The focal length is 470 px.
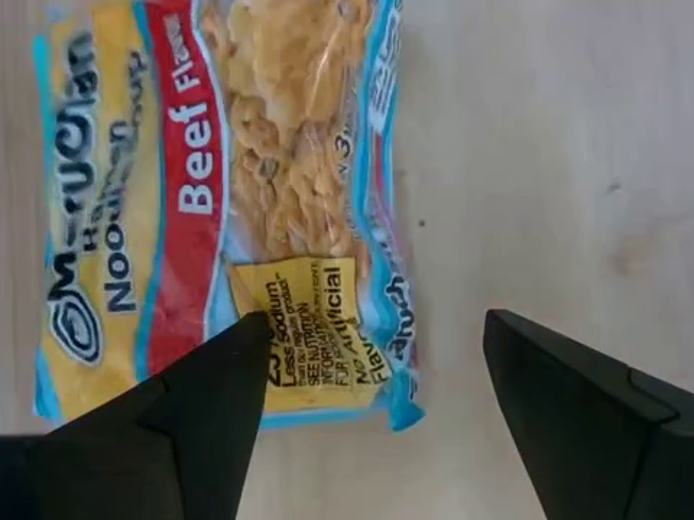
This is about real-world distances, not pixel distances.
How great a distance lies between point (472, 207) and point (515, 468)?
2.74 inches

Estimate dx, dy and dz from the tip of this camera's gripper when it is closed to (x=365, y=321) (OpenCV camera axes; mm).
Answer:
(-6, -5, -12)

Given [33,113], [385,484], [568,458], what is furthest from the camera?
[33,113]

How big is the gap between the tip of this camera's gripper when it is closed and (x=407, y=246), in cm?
3.4

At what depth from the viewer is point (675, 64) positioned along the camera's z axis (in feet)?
0.386

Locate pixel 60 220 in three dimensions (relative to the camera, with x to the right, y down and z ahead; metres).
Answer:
(-0.079, -0.011, 0.128)

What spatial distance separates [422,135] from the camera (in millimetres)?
135

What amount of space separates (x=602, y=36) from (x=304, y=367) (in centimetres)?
11.4

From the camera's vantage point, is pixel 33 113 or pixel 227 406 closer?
pixel 227 406

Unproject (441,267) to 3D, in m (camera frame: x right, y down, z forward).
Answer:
(0.026, 0.002, 0.131)

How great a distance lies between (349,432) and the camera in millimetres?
135

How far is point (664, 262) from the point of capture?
0.115m

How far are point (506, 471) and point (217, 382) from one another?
0.087 m

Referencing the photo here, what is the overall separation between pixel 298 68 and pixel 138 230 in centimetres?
5.4

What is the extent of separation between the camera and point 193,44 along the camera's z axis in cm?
10.9

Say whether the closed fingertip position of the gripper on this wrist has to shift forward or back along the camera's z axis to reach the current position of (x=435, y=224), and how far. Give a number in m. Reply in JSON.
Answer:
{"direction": "forward", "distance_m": 0.023}

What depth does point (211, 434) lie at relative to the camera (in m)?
0.071

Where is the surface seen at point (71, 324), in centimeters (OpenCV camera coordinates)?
(-7.2, 1.7, 12.1)

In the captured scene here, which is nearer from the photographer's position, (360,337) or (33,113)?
(360,337)

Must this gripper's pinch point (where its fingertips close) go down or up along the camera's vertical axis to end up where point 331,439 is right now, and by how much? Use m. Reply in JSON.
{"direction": "down", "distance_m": 0.034}

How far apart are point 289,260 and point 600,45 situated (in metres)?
0.100

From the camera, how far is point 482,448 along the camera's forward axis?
125 millimetres

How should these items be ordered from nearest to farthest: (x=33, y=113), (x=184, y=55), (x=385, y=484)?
(x=184, y=55)
(x=385, y=484)
(x=33, y=113)

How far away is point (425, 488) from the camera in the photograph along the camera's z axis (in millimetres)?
128

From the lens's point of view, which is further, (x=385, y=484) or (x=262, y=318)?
(x=385, y=484)

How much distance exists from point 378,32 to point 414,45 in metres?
0.031

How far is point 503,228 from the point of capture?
127 millimetres
